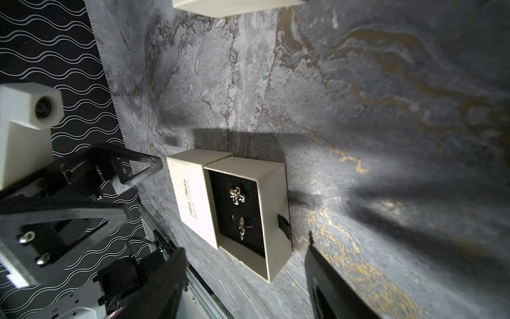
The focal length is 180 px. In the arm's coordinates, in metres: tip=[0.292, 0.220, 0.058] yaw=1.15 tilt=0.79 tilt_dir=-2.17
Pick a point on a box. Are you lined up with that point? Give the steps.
Box: pixel (204, 172)
Where the gripper would land if lowered straight down: (300, 211)
Gap right in the picture ≈ -0.073 m
Gap up in the picture ≈ 0.017 m
Picture right, in the arm's axes = (cos(yaw), sin(yaw)) = (cos(1.15), sin(1.15)) = (0.408, 0.913)
Picture up, in the arm's axes = (-sin(yaw), cos(yaw)) = (-0.913, 0.408)
Move = gap right × picture right + gap up × picture up = -0.073 × (0.408, 0.913) + 0.017 × (-0.913, 0.408) = (-0.045, -0.060) m
Goal = tip + move = (0.292, 0.220) + (-0.045, -0.060) = (0.247, 0.160) m
Length of the move = √((-0.045)² + (-0.060)²) = 0.075 m
Lined up (within 0.02 m)? 0.075 ≥ 0.02, so no
